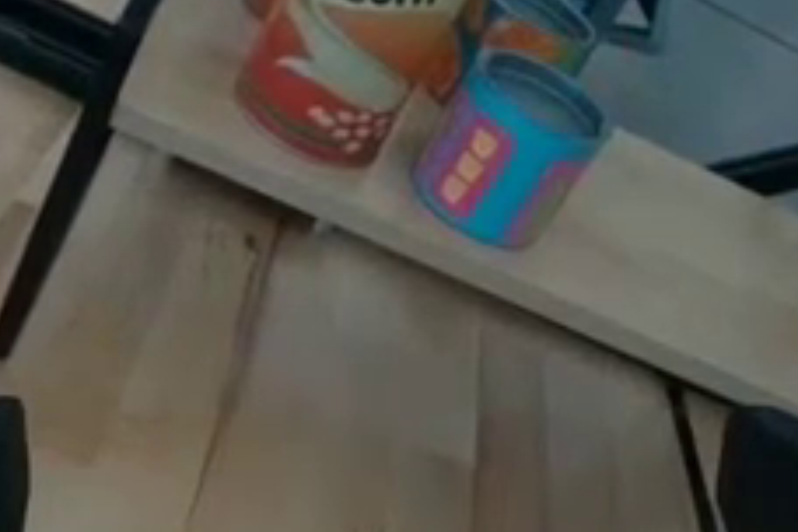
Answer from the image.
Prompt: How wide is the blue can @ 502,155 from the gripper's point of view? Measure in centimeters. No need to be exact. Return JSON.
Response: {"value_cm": 6}

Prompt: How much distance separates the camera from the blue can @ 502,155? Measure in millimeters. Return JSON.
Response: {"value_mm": 452}

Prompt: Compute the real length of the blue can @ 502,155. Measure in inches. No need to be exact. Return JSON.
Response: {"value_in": 3}

